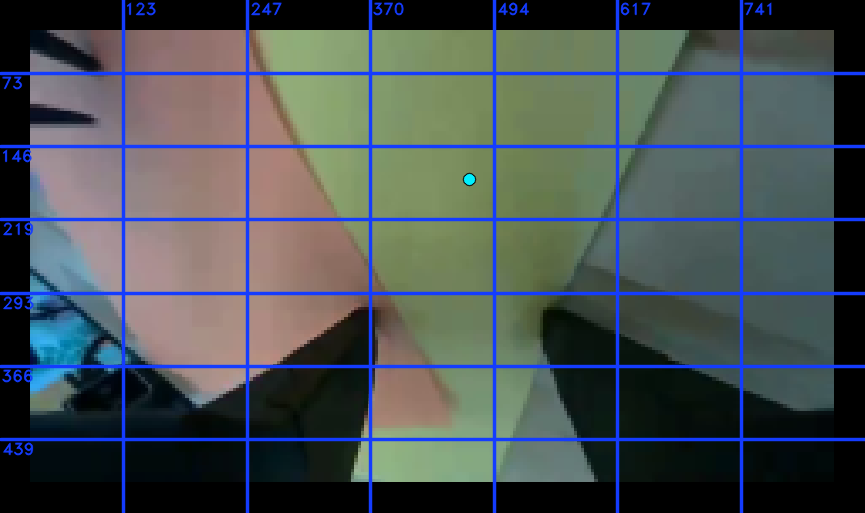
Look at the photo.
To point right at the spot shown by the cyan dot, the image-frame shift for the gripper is up.
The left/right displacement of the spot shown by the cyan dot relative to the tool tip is 0.3 cm to the left.
